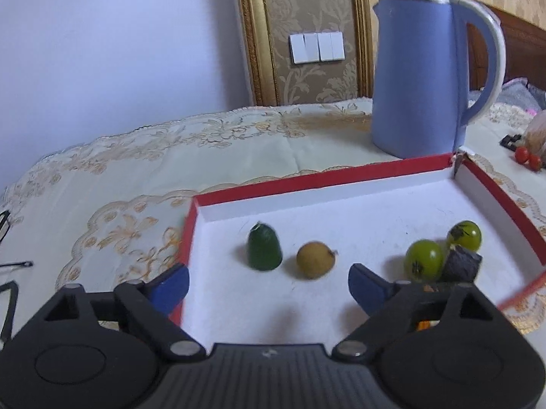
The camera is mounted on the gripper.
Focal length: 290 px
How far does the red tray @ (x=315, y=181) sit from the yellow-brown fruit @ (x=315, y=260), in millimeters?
103 mm
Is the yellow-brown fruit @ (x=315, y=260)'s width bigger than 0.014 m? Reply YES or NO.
YES
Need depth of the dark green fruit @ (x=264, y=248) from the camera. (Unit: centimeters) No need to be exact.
23 cm
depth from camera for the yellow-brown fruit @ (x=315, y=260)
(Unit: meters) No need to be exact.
0.21 m
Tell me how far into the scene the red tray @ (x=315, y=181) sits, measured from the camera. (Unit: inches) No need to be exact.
11 in
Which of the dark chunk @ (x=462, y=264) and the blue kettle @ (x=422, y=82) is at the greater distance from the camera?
The blue kettle
